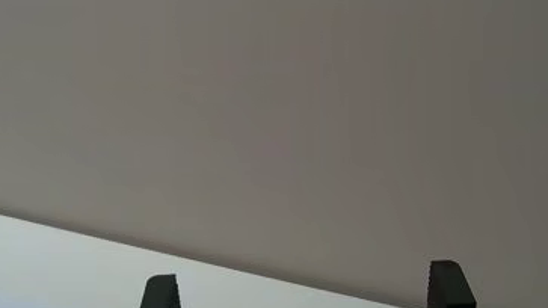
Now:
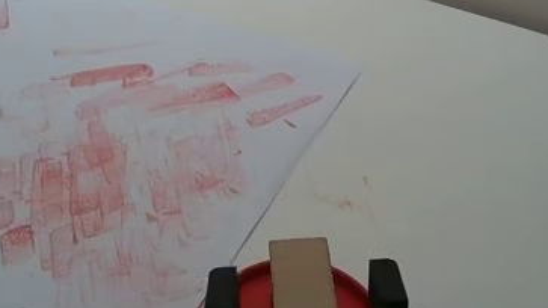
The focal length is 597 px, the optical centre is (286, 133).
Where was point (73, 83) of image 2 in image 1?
out of view
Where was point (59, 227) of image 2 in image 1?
out of view
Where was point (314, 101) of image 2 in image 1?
out of view
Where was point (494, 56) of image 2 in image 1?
out of view
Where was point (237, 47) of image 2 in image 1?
out of view
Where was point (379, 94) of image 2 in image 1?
out of view
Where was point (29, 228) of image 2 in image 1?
out of view
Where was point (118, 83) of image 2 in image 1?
out of view
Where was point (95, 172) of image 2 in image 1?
out of view
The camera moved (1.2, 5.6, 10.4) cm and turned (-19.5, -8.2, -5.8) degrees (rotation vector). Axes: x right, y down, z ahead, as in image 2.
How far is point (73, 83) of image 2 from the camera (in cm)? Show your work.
In image 1: out of view, so can't triangulate
Depth: about 30.8 cm
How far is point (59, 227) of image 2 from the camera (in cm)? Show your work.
In image 1: out of view, so can't triangulate
Depth: about 24.1 cm
